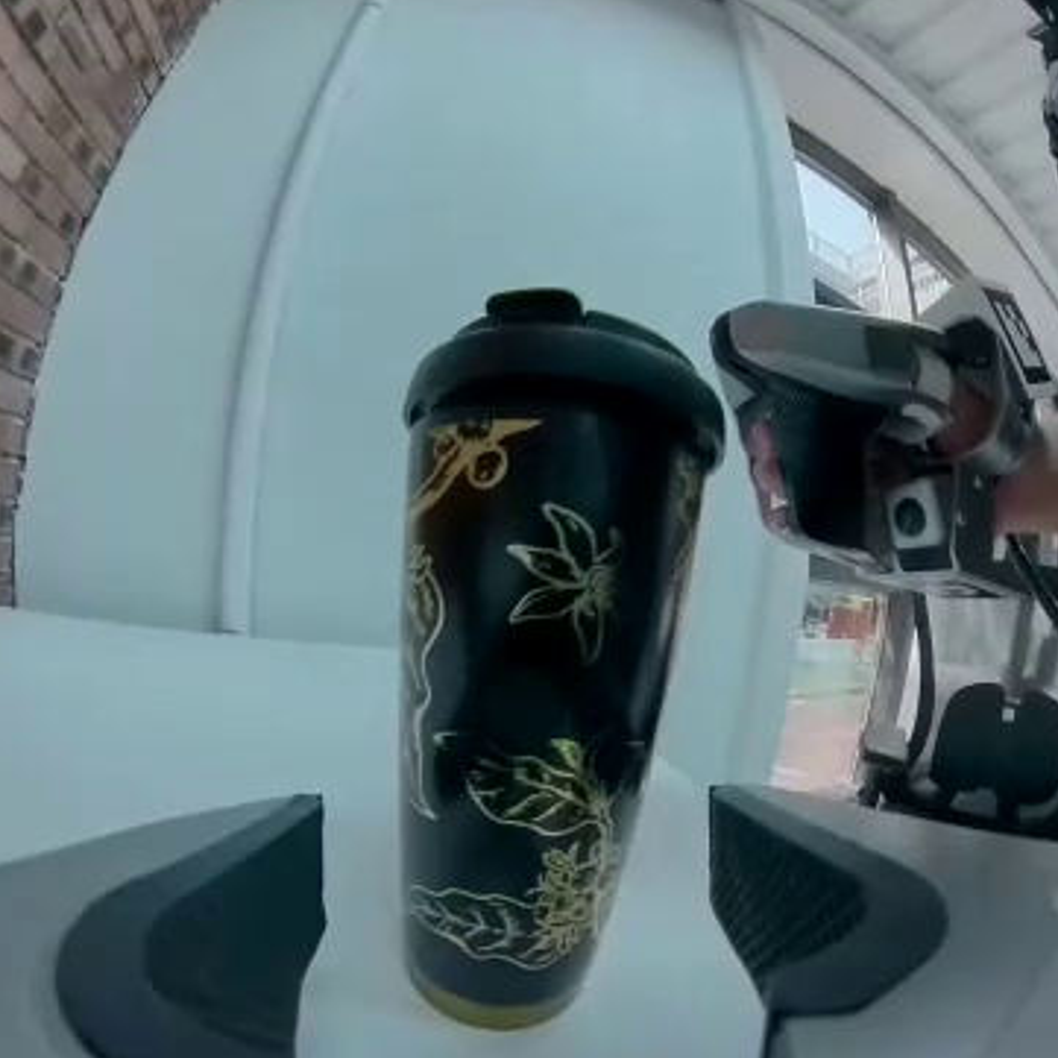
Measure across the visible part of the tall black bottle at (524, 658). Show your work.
Physical size: about 6.7 cm
Endpoints: (403, 656), (670, 662)
Size in pixels = sqrt((670 - 403)^2 + (662 - 656)^2) = 267 px
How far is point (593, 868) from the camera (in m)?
0.106
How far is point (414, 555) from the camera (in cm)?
10.8
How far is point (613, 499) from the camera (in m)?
0.093
